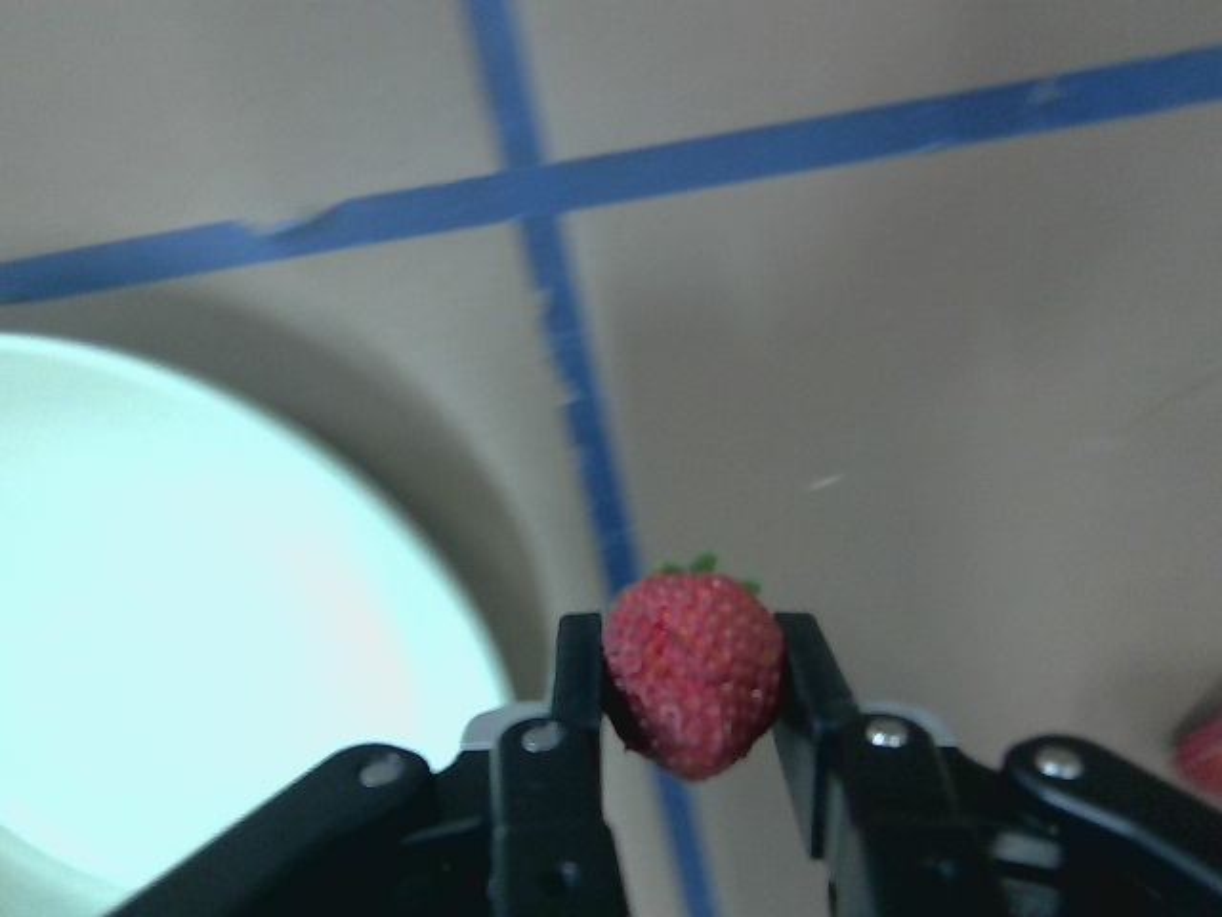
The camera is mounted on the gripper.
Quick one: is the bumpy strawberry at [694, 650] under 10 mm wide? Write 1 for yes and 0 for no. 0
